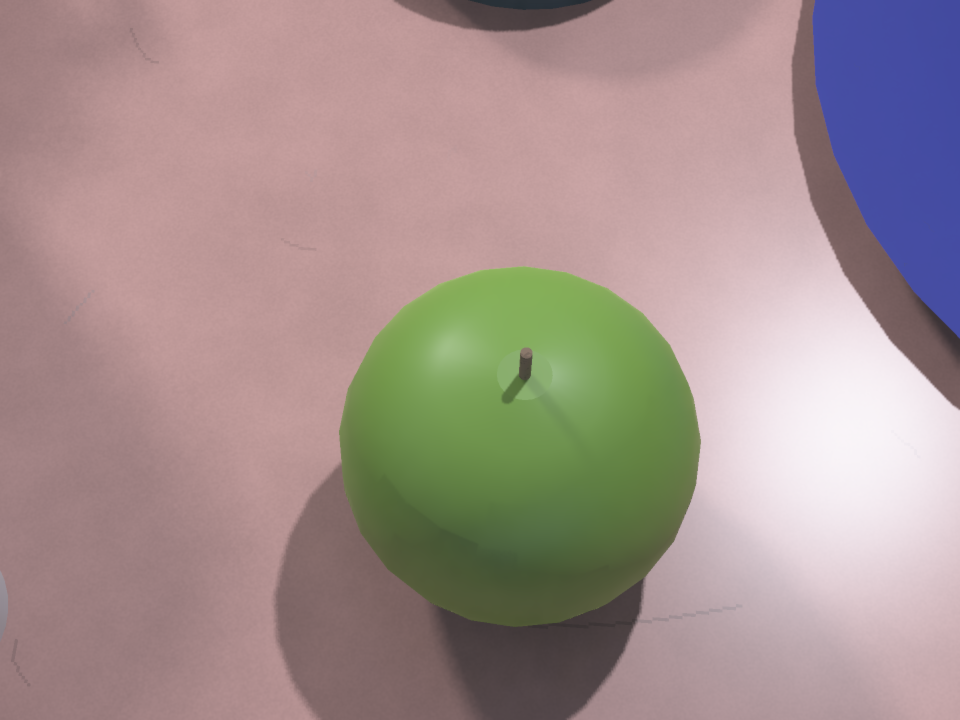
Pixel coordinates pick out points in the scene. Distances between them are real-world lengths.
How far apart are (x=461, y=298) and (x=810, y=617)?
11.6 cm

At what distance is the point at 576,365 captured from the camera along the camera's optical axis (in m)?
0.391

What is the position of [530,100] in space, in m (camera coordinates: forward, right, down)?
(0.505, 0.013, -0.069)

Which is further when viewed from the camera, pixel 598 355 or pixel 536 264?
pixel 536 264

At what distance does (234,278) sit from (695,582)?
0.454 ft

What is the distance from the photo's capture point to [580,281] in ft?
1.355

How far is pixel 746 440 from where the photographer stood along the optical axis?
0.463 meters

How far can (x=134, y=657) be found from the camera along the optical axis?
438 millimetres

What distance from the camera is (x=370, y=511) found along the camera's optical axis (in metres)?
0.403

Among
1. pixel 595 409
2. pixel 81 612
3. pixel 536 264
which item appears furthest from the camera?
pixel 536 264

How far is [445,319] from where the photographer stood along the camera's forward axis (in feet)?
1.313

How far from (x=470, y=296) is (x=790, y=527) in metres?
0.106

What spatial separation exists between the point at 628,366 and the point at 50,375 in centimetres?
15.5

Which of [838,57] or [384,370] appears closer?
[384,370]

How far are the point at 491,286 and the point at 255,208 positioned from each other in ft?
0.349

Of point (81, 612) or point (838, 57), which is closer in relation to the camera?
point (81, 612)

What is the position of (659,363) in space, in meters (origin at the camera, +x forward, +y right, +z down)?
(0.403, 0.038, 0.001)

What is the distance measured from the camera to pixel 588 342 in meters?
0.395

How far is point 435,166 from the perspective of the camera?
496 millimetres

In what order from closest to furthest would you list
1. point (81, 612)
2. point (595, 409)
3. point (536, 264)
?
point (595, 409) → point (81, 612) → point (536, 264)

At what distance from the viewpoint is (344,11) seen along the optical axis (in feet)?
1.696

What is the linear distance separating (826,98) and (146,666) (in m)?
0.221

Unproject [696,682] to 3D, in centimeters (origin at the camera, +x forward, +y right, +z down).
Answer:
(43.7, 5.0, 7.4)
